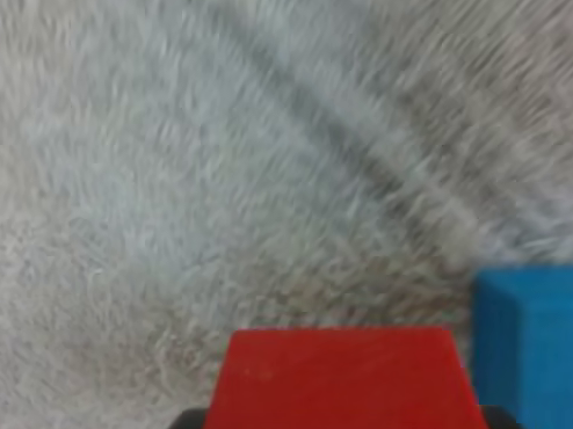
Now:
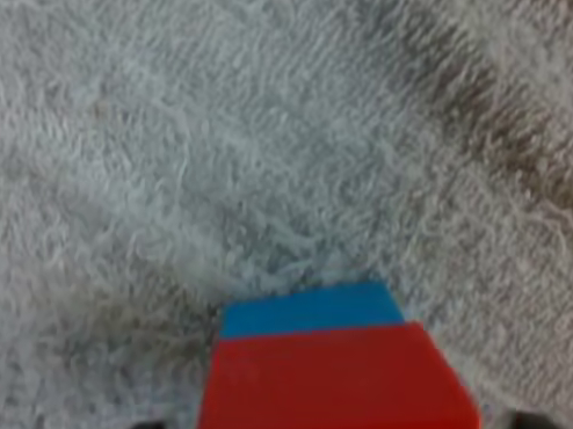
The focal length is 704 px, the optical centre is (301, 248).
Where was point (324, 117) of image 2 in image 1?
out of view
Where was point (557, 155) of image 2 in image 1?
out of view
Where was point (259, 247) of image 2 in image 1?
[510, 224]
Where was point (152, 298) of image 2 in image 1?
[415, 255]
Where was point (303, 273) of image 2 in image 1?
[537, 251]
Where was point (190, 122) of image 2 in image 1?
[478, 115]
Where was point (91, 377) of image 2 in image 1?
[352, 315]
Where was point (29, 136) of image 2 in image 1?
[354, 110]
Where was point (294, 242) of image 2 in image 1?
[537, 223]
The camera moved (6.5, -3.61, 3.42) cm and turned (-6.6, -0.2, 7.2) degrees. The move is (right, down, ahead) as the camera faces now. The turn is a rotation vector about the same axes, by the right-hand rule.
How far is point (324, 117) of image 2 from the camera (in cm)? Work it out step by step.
Same point in image 1: out of view, so can't triangulate
Estimated depth ≈ 15.1 cm
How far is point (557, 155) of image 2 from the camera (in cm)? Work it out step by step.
Same point in image 1: out of view, so can't triangulate
Estimated depth ≈ 15.7 cm
